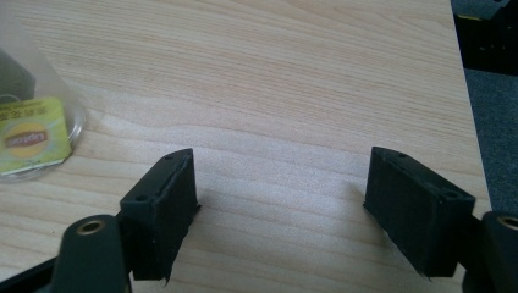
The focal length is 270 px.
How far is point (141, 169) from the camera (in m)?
0.113
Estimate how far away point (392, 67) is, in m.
0.143
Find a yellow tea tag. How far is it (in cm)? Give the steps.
Position in the image: (34, 144)
Edges: (26, 100), (36, 168)
Apparent span = sqrt((36 - 26)^2 + (168 - 100)^2) = 69 px
Physical span: about 2.9 cm
Depth = focal length * physical span / apparent span = 270 * 2.9 / 69 = 11.3 cm
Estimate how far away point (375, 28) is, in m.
0.159
